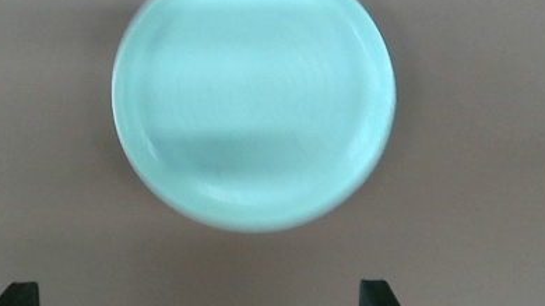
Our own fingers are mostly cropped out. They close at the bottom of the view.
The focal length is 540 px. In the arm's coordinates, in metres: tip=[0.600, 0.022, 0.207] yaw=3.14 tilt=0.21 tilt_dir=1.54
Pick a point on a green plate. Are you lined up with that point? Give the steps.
Green plate: pixel (252, 81)
Going straight down, the gripper lands at: (219, 87)
Error right in the picture ≈ 0.022 m
Error up in the picture ≈ 0.004 m
Picture right, in the arm's axes = (cos(yaw), sin(yaw)) = (cos(3.14), sin(3.14)) = (-1.000, 0.002)
Picture up, in the arm's axes = (-sin(yaw), cos(yaw)) = (-0.002, -1.000)
Move = error right * picture right + error up * picture up = 0.022 * (-1.000, 0.002) + 0.004 * (-0.002, -1.000) = (-0.022, -0.004) m
Target = tip + move = (0.600, 0.022) + (-0.022, -0.004) = (0.578, 0.018) m
Length of the move = sqrt((-0.022)^2 + (-0.004)^2) = 0.022 m
Lined up (within 0.02 m)? 0.022 >= 0.02, so no
